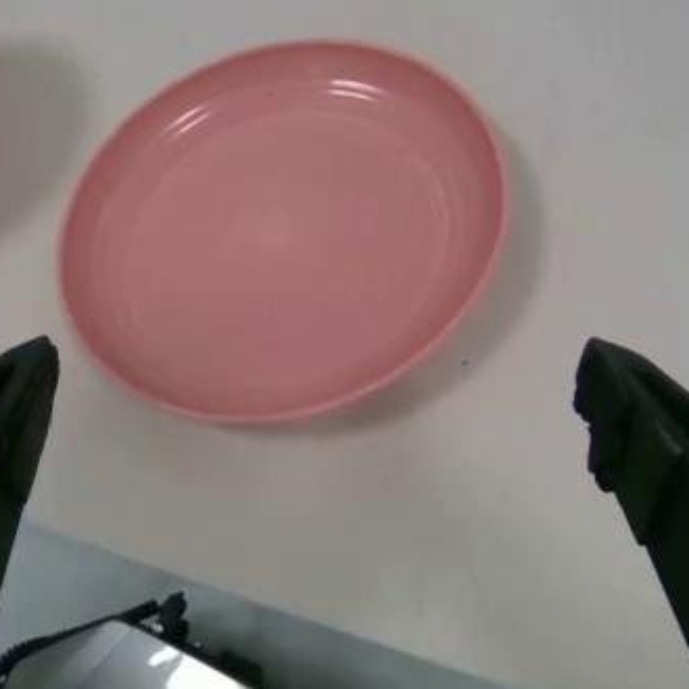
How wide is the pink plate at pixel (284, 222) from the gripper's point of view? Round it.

Around 16 centimetres

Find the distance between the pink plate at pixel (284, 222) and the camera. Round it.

Around 27 centimetres

